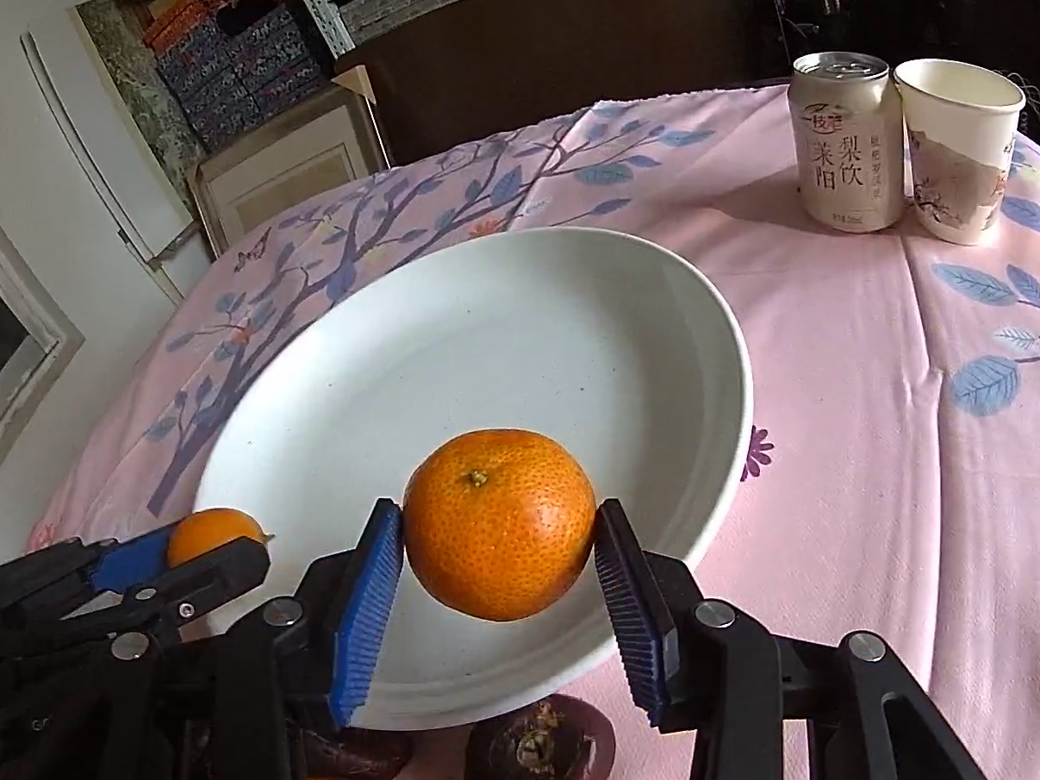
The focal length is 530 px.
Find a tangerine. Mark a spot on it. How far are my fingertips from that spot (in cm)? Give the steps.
Where the fingertips would meet: pixel (504, 525), depth: about 12.9 cm
Tangerine: pixel (502, 505), depth: about 10.8 cm
Ahead = object depth - fingertip depth = 10.8 - 12.9 = -2.1 cm
Right of the fingertips: about 0.0 cm
Down from the fingertips: about -1.0 cm
Total distance = sqrt(ahead^2 + right^2 + down^2) = sqrt((-2.1)^2 + 0.0^2 + (-1.0)^2) = 2.3 cm
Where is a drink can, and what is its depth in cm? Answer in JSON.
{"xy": [842, 96], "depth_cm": 18.7}
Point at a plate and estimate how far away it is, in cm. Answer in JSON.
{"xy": [588, 338], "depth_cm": 24.8}
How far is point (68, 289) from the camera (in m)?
1.000
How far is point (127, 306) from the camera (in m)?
1.160
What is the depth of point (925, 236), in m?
0.206
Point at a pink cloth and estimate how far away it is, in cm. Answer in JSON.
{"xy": [933, 400], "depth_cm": 15.4}
